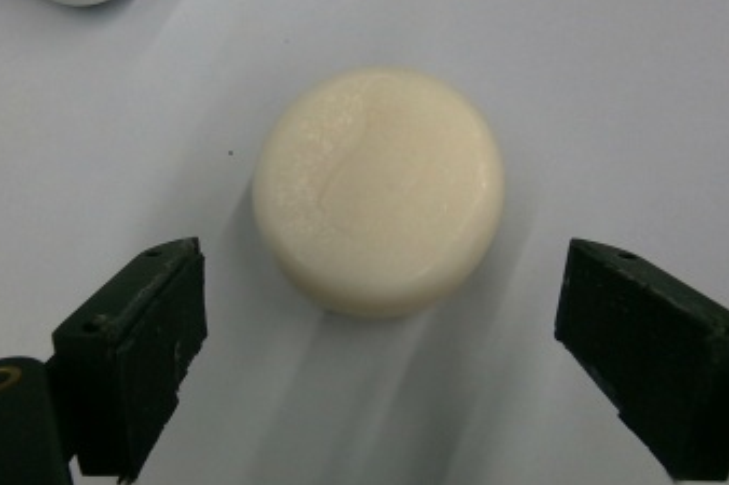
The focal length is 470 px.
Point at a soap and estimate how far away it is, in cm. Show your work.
Location: (376, 188)
Endpoints: (275, 252), (489, 127)
Apparent size = sqrt((489 - 275)^2 + (252 - 127)^2) = 248 px
Actual size: about 6.2 cm
Distance from the camera = focal length * actual size / apparent size = 470 * 6.2 / 248 = 11.8 cm
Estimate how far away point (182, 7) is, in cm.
17.8
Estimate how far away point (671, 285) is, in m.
0.074
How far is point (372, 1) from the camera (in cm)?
17.1
